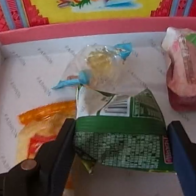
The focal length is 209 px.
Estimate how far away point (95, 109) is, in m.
0.110
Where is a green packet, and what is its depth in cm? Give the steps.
Location: (119, 128)
Edges: (74, 146), (166, 129)
Apparent size = sqrt((166 - 74)**2 + (146 - 129)**2) = 94 px
Physical size ~ 5.0 cm
Distance = focal length * physical size / apparent size = 209 * 5.0 / 94 = 11.1 cm
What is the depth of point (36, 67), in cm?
18.1
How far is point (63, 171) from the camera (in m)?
0.085
